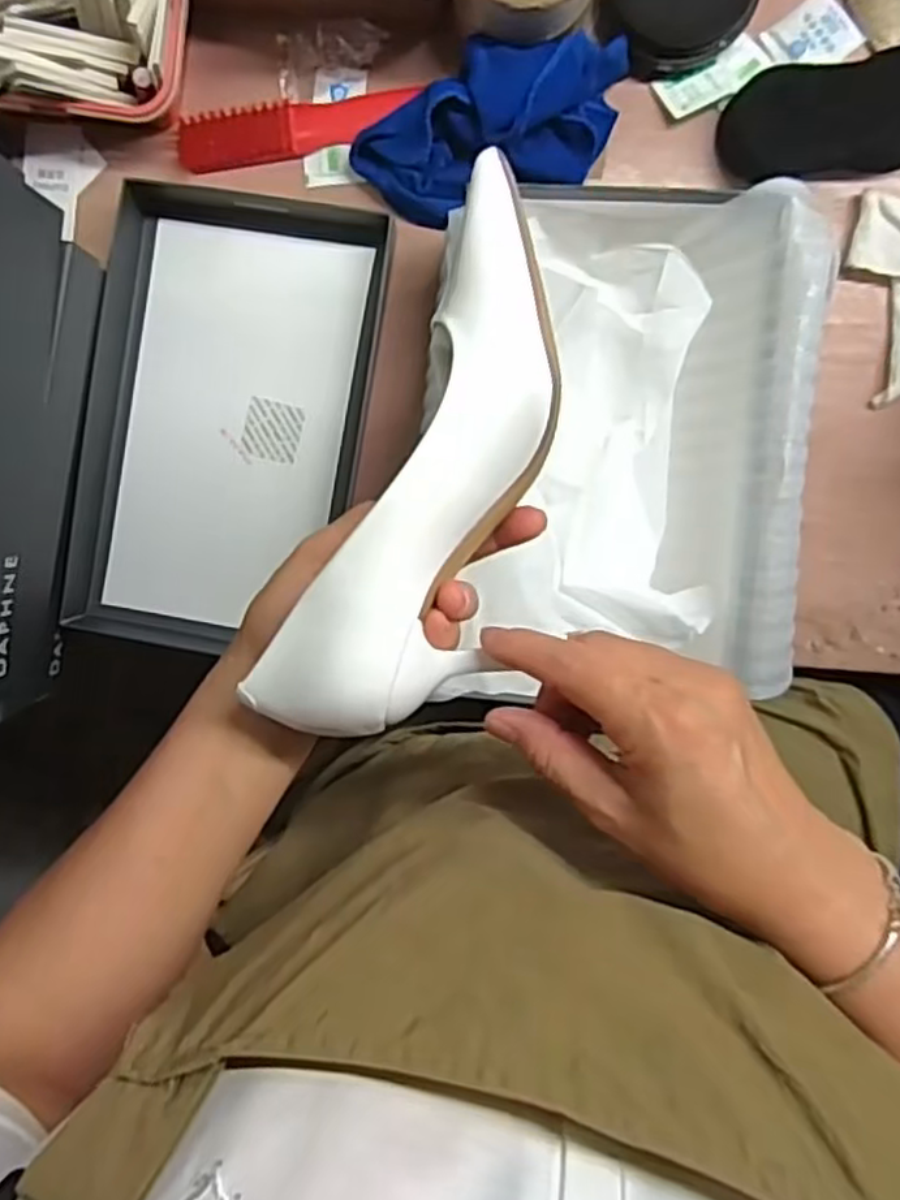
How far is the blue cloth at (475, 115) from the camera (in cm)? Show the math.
Opposite edges: (349, 161), (629, 72)
True size ≈ 18.6 cm
Apparent size = √((629 − 349)² + (161 − 72)²) = 294 px
Focal length ≈ 870 px
Depth = focal length × true size ÷ apparent size = 870 × 18.6 ÷ 294 = 55.0 cm
